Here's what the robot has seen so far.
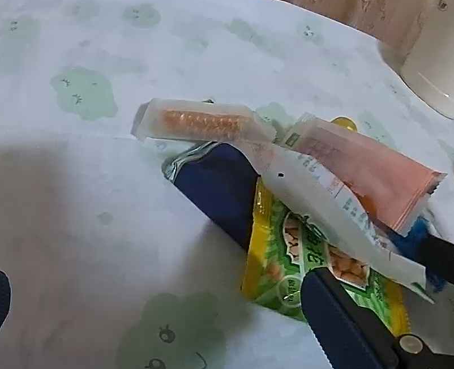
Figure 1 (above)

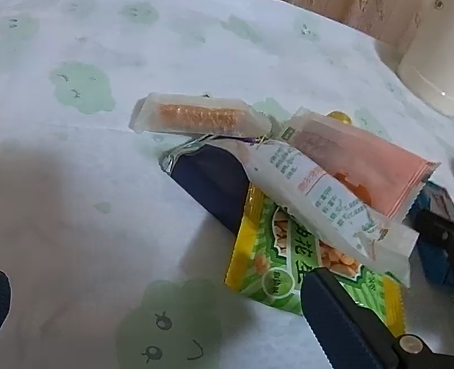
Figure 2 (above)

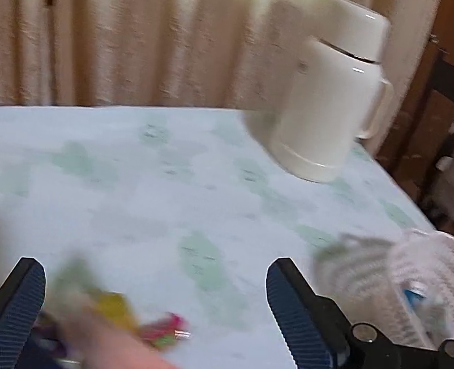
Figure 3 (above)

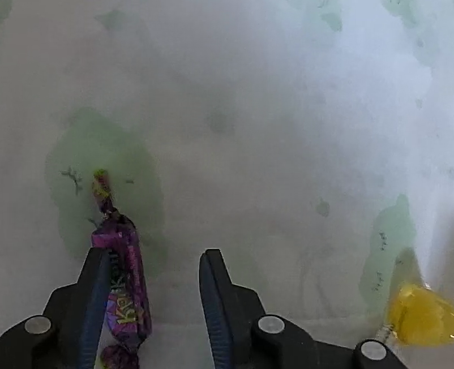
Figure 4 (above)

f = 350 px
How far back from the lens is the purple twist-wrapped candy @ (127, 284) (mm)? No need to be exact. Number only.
118
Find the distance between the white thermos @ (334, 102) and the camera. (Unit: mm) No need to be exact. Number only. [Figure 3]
426
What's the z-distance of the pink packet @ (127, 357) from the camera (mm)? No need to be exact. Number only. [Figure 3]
198
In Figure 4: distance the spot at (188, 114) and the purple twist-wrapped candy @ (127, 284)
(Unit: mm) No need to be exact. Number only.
73
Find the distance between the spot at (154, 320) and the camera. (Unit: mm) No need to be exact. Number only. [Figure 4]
134
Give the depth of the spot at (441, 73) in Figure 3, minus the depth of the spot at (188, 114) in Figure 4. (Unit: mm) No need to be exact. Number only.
646
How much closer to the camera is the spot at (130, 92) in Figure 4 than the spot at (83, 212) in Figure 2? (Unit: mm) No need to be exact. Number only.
30
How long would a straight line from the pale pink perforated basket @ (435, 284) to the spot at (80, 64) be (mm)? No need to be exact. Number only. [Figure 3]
923
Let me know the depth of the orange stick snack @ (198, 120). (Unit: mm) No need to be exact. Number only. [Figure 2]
221
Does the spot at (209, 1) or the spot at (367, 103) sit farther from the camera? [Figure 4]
spot at (367, 103)
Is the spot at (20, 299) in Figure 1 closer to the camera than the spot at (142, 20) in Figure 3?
Yes.
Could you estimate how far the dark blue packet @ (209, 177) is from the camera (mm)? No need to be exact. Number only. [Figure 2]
192
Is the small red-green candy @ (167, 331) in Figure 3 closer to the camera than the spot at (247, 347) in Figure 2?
No.
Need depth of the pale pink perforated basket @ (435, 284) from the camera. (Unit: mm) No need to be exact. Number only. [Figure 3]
363
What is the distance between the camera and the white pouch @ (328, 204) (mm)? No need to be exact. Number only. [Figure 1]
145
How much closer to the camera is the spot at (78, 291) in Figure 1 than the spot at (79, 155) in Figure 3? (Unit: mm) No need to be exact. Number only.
257
